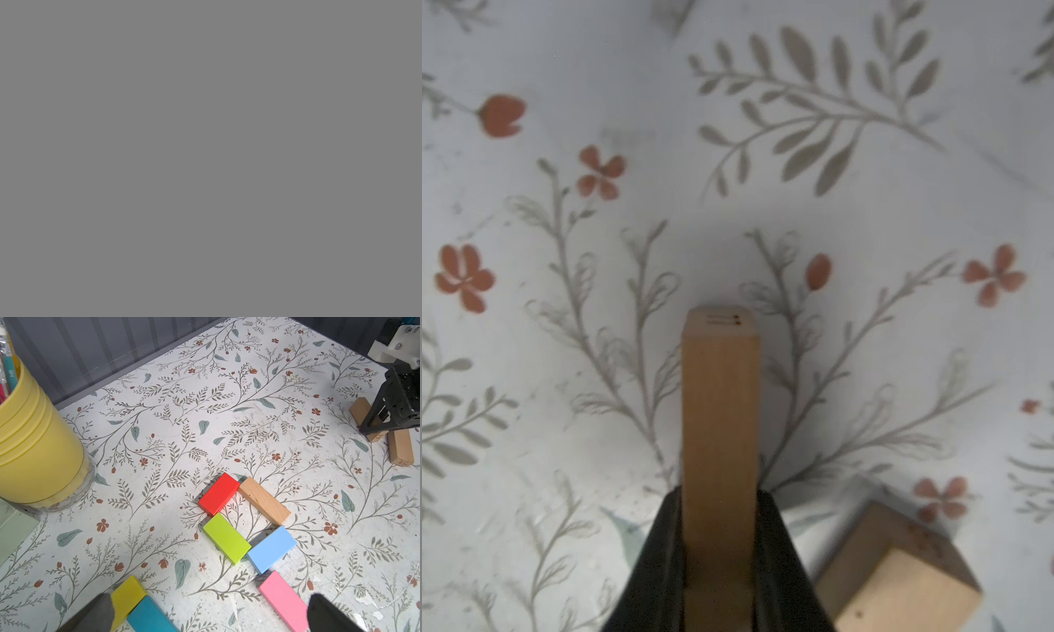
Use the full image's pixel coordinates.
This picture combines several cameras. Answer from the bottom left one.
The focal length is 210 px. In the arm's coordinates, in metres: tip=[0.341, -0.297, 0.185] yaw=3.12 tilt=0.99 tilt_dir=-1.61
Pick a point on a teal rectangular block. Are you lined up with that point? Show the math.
Teal rectangular block: at (154, 628)
Going straight down, the gripper lands at: (207, 609)
Gap right in the picture: about -0.057 m
Gap up in the picture: about -0.017 m
Picture right, in the arm's axes = (cos(yaw), sin(yaw)) = (cos(3.12), sin(3.12)) = (-1.000, 0.022)
Picture up, in the arm's axes = (-sin(yaw), cos(yaw)) = (-0.022, -1.000)
Move = gap right * picture right + gap up * picture up = -0.057 * (-1.000, 0.022) + (-0.017) * (-0.022, -1.000) = (0.057, 0.016) m
Goal = tip + move = (0.341, -0.297) + (0.057, 0.016) = (0.398, -0.281) m
Distance to move = sqrt(0.057^2 + 0.016^2) = 0.059 m
Lined up (within 0.02 m)? 0.059 >= 0.02, so no
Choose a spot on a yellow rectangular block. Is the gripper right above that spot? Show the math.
Yellow rectangular block: at (127, 597)
Going straight down, the gripper lands at: (207, 609)
Gap right in the picture: about -0.090 m
Gap up in the picture: about 0.011 m
Picture right, in the arm's axes = (cos(yaw), sin(yaw)) = (cos(3.12), sin(3.12)) = (-1.000, 0.022)
Picture up, in the arm's axes = (-sin(yaw), cos(yaw)) = (-0.022, -1.000)
Move = gap right * picture right + gap up * picture up = -0.090 * (-1.000, 0.022) + 0.011 * (-0.022, -1.000) = (0.090, -0.013) m
Goal = tip + move = (0.341, -0.297) + (0.090, -0.013) = (0.431, -0.310) m
Distance to move = sqrt(0.090^2 + (-0.013)^2) = 0.091 m
Lined up (within 0.02 m)? 0.091 >= 0.02, so no
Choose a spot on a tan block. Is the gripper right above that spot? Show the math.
Tan block: at (264, 500)
Going straight down, the gripper lands at: (207, 609)
Gap right in the picture: about 0.080 m
Gap up in the picture: about 0.123 m
Picture right, in the arm's axes = (cos(yaw), sin(yaw)) = (cos(3.12), sin(3.12)) = (-1.000, 0.022)
Picture up, in the arm's axes = (-sin(yaw), cos(yaw)) = (-0.022, -1.000)
Move = gap right * picture right + gap up * picture up = 0.080 * (-1.000, 0.022) + 0.123 * (-0.022, -1.000) = (-0.083, -0.121) m
Goal = tip + move = (0.341, -0.297) + (-0.083, -0.121) = (0.258, -0.418) m
Distance to move = sqrt((-0.083)^2 + (-0.121)^2) = 0.147 m
Lined up (within 0.02 m)? 0.147 >= 0.02, so no
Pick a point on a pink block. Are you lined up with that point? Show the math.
Pink block: at (283, 602)
Going straight down, the gripper lands at: (207, 609)
Gap right in the picture: about 0.087 m
Gap up in the picture: about 0.005 m
Picture right, in the arm's axes = (cos(yaw), sin(yaw)) = (cos(3.12), sin(3.12)) = (-1.000, 0.022)
Picture up, in the arm's axes = (-sin(yaw), cos(yaw)) = (-0.022, -1.000)
Move = gap right * picture right + gap up * picture up = 0.087 * (-1.000, 0.022) + 0.005 * (-0.022, -1.000) = (-0.087, -0.003) m
Goal = tip + move = (0.341, -0.297) + (-0.087, -0.003) = (0.254, -0.300) m
Distance to move = sqrt((-0.087)^2 + (-0.003)^2) = 0.087 m
Lined up (within 0.02 m)? 0.087 >= 0.02, so no
